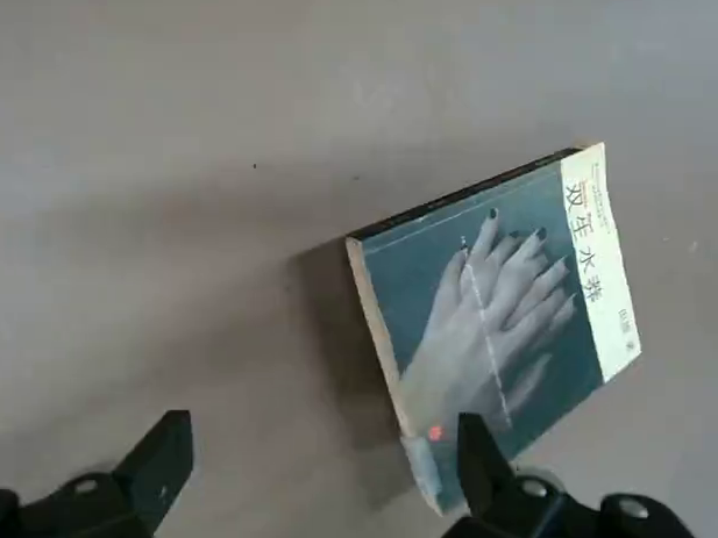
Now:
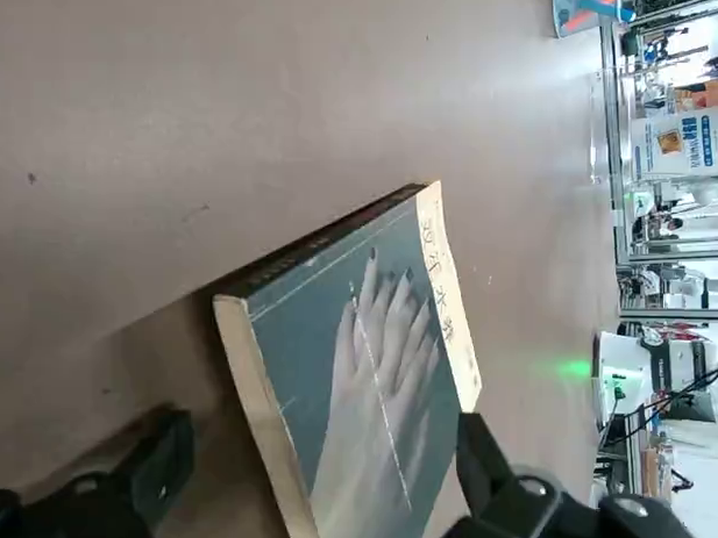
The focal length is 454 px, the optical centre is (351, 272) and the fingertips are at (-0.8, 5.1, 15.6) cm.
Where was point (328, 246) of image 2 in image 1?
[442, 207]
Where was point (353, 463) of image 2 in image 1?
[444, 373]
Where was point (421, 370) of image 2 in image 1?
[545, 318]
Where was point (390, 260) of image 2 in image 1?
[517, 220]
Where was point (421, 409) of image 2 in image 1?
[539, 351]
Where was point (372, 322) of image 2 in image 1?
[484, 269]
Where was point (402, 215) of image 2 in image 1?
[538, 179]
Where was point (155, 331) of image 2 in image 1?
[318, 258]
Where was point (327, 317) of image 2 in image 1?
[434, 261]
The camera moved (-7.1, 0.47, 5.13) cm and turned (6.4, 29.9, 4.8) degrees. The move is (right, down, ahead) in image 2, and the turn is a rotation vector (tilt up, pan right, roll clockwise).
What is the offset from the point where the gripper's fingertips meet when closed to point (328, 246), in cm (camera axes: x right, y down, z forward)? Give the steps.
Match in image 1: (442, 207)
Lens distortion: small
Without the rotation = (442, 207) rotated by (-6.4, -29.9, -4.8) degrees = (195, 261)
Parallax in x = 195 - 328 = -133 px
Pixels from centre = 195 - 351 = -156 px
Depth = (focal length × move right - pixels from centre × move ahead) / parallax = (454 × (-7.1) - (-156) × 5.13) / (-133) = (-3223.4 - (-800.28)) / (-133) = -2423.12 / (-133) = 18.2 cm
Right of the camera = (x - centre x) × depth / focal length = (328 - 351) × 18.2 / 454 = -0.9 cm
Down from the camera = (y - centre y) × depth / focal length = (246 - 272) × 18.2 / 454 = -1.0 cm
Offset = (right, down, depth) - fingertips = (-0.9, -1.0, 18.2) - (-0.8, 5.1, 15.6) = (-0.1, -6.1, 2.6) cm
Is that point where the fingertips would close? no
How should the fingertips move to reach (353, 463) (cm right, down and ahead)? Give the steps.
Match in image 1: (444, 373)
Lens distortion: small
Without the rotation = (444, 373) rotated by (-6.4, -29.9, -4.8) degrees = (211, 434)
Parallax in x = 211 - 353 = -142 px
Pixels from centre = 211 - 351 = -140 px
Depth = (focal length × move right - pixels from centre × move ahead) / parallax = (454 × (-7.1) - (-140) × 5.13) / (-142) = (-3223.4 - (-718.2)) / (-142) = -2505.2 / (-142) = 17.6 cm
Right of the camera = (x - centre x) × depth / focal length = (353 - 351) × 17.6 / 454 = 0.1 cm
Down from the camera = (y - centre y) × depth / focal length = (463 - 272) × 17.6 / 454 = 7.4 cm
Offset = (right, down, depth) - fingertips = (0.1, 7.4, 17.6) - (-0.8, 5.1, 15.6) = (0.9, 2.3, 2.0) cm
Is that point where the fingertips would close? no
